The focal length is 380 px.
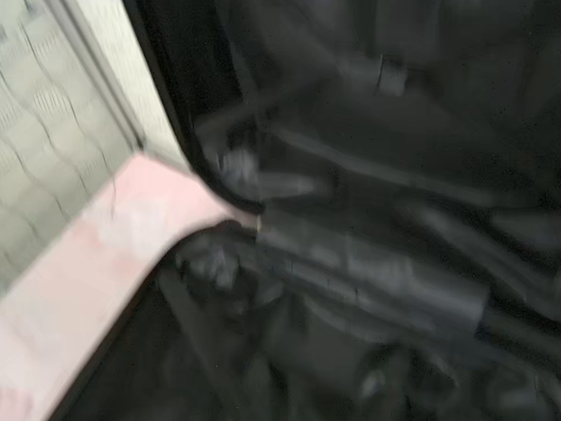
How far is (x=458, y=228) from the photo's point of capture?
0.370m

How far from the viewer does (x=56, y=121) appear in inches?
23.81

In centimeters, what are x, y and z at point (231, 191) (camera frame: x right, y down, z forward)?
(-6.1, -2.0, 45.2)

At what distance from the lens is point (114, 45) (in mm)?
577

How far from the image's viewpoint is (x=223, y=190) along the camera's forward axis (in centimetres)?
45.0

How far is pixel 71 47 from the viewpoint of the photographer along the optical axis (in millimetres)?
589

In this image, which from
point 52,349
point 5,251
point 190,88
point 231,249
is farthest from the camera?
point 5,251

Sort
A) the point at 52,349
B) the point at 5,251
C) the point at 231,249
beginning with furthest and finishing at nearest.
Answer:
1. the point at 5,251
2. the point at 52,349
3. the point at 231,249

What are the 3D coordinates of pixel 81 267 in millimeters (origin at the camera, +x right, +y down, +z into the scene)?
(-318, 85, 571)

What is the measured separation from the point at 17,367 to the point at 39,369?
36mm

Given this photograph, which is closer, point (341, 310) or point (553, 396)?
point (553, 396)

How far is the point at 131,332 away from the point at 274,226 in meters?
0.185

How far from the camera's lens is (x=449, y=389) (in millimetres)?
371

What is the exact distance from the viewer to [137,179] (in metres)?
0.671

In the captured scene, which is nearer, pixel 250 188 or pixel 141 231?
pixel 250 188

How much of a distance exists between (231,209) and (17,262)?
44.2 centimetres

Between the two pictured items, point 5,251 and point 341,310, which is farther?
point 5,251

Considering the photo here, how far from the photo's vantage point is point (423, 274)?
0.363 meters

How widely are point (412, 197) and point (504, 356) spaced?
0.150 meters

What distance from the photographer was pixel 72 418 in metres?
0.335

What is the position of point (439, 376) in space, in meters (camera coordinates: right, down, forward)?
(0.148, 0.148, 0.378)

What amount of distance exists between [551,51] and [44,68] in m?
0.619

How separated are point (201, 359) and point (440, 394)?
22.9 centimetres
